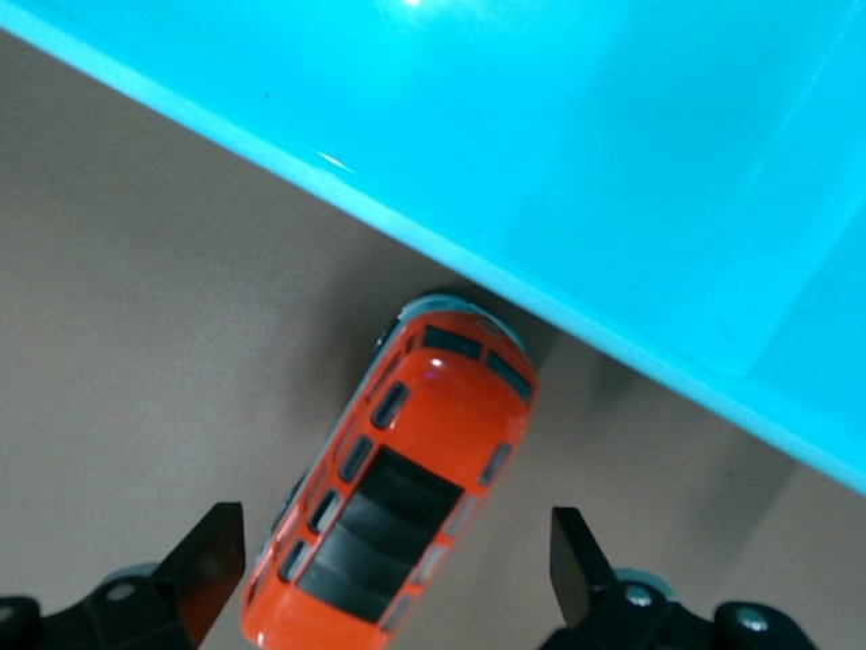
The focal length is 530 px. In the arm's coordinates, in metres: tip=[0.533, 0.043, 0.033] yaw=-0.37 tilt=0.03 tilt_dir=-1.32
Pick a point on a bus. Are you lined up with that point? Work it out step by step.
Bus: pixel (407, 467)
Going straight down, the gripper lands at: (401, 517)
Gap right in the image: about 0.003 m
Gap up in the image: about 0.023 m
Image right, in the arm's axes = (cos(yaw), sin(yaw)) = (cos(-0.37), sin(-0.37)) = (0.932, -0.362)
Image up, in the arm's axes = (-sin(yaw), cos(yaw)) = (0.362, 0.932)
Move = gap right * image right + gap up * image up = 0.003 * (0.932, -0.362) + 0.023 * (0.362, 0.932) = (0.011, 0.020) m
Goal = tip + move = (0.533, 0.043) + (0.011, 0.020) = (0.544, 0.063) m
Distance to move = sqrt(0.011^2 + 0.020^2) = 0.023 m
Lined up (within 0.02 m)? 0.023 >= 0.02, so no
